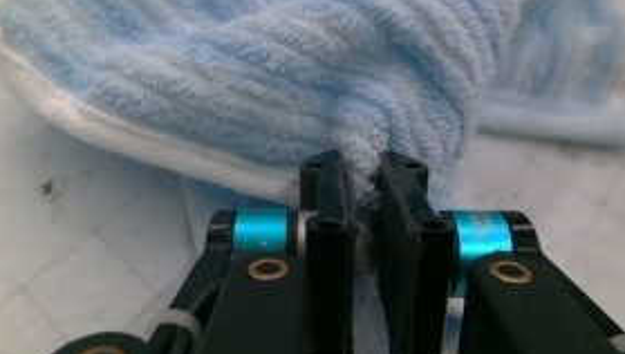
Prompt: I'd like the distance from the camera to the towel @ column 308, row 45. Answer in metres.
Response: About 0.096 metres from the camera.

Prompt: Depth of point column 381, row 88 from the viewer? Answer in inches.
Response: Looks like 4.0 inches.

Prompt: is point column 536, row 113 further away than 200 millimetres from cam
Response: No

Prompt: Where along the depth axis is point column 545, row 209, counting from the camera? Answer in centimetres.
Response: The depth is 13.6 centimetres.

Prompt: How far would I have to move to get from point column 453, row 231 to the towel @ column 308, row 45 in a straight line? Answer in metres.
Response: approx 0.046 metres

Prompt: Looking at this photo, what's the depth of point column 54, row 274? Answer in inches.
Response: About 4.4 inches from the camera.

